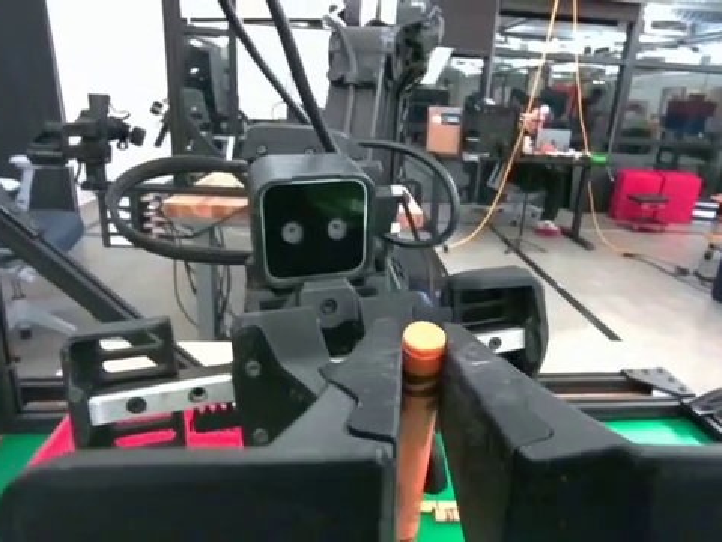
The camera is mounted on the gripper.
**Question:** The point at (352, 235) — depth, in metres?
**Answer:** 0.205 metres

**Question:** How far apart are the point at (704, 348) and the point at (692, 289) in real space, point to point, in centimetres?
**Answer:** 101.4 centimetres

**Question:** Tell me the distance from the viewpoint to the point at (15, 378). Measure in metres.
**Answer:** 0.478 metres

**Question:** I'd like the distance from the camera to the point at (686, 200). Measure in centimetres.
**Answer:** 465.4 centimetres

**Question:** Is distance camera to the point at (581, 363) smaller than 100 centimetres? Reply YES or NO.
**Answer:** NO

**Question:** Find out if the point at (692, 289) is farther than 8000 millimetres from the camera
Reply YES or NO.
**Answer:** NO

